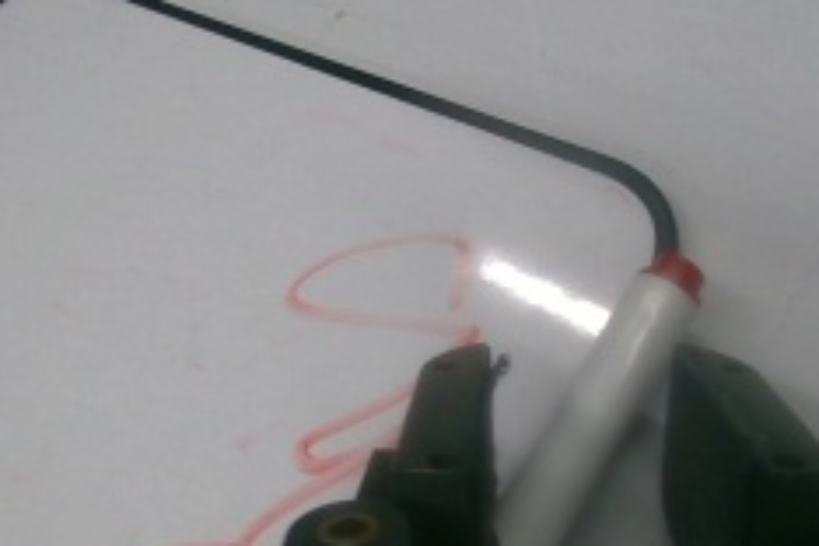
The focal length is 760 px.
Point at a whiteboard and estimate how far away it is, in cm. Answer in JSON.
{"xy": [148, 250], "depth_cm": 15.4}
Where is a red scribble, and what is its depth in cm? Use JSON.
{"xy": [337, 467], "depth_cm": 12.4}
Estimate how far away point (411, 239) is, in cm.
13.8
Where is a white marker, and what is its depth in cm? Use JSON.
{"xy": [621, 372], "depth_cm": 11.2}
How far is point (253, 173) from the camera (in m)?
0.155
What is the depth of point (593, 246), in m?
0.128
